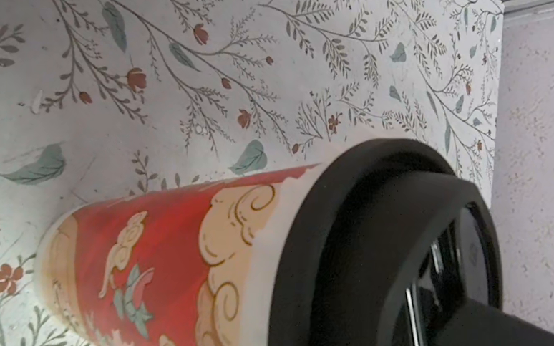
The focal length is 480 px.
Find how much deeper the cup located at <149, 288> is than the spot at <338, 202> in this image. Measure in mm. Just the number. Answer: 39
How far apart, point to point, are the cup located at <149, 288> and the spot at <338, 228>? Measure in mm. Just the number. Answer: 69
Which is the more faraway one, the spot at <338, 228> or the spot at <537, 178>? Answer: spot at <537, 178>
Would you say the spot at <284, 106> or the spot at <192, 337> is farther from the camera? Answer: spot at <284, 106>
